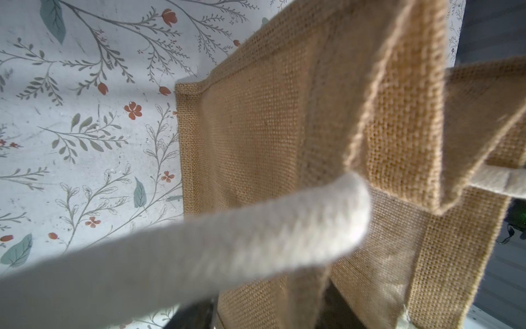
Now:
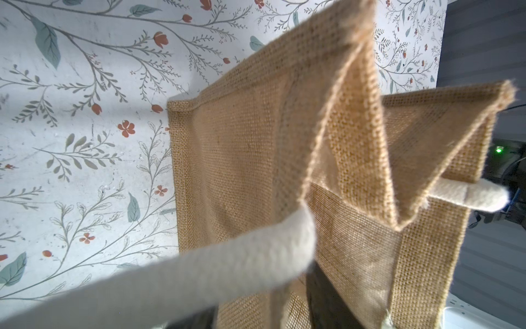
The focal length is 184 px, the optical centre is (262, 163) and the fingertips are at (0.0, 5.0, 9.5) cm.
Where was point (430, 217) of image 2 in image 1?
[460, 207]
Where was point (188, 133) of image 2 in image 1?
[196, 117]
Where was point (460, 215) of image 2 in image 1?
[498, 205]
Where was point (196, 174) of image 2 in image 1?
[204, 160]
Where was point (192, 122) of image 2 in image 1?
[201, 106]
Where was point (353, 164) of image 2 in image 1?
[390, 139]
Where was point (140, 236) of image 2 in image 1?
[146, 222]
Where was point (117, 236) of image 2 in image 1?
[123, 221]
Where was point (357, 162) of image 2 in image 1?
[396, 135]
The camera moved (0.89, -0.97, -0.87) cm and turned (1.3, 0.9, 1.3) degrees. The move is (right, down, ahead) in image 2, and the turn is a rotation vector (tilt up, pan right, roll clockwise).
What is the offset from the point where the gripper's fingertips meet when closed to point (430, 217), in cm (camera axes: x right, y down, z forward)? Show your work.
In image 1: (460, 207)
Lens distortion: small
Without the rotation = (460, 207) rotated by (-1.3, -0.9, -1.3) degrees = (456, 206)
Parallax in x = 456 − 430 = 26 px
Pixels from centre = 456 − 262 = 194 px
Depth = (focal length × move right − pixels from centre × move ahead) ÷ parallax = (184 × 0.89 − 194 × (-0.87)) ÷ 26 = (163.76 − (-168.78)) ÷ 26 = 332.54 ÷ 26 = 12.8 cm
Right of the camera ≈ 11.7 cm
Down from the camera ≈ 3.5 cm
From the fingertips = (right, down, depth) − fingertips = (11.7, 3.5, 12.8) − (0.0, 5.0, 9.5) = (11.7, -1.5, 3.3) cm
Between the fingers? no
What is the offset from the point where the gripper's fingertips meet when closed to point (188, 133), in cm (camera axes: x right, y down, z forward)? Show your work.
In image 1: (196, 117)
Lens distortion: small, but non-square pixels can throw off triangulation
Estimated depth ≈ 23.4 cm
Right of the camera = (x − centre x) × depth ÷ focal length = (188 − 262) × 23.4 ÷ 184 = -9.4 cm
Down from the camera = (y − centre y) × depth ÷ focal length = (133 − 163) × 23.4 ÷ 184 = -3.8 cm
From the fingertips = (right, down, depth) − fingertips = (-9.4, -3.8, 23.4) − (0.0, 5.0, 9.5) = (-9.4, -8.8, 13.9) cm
Between the fingers? no
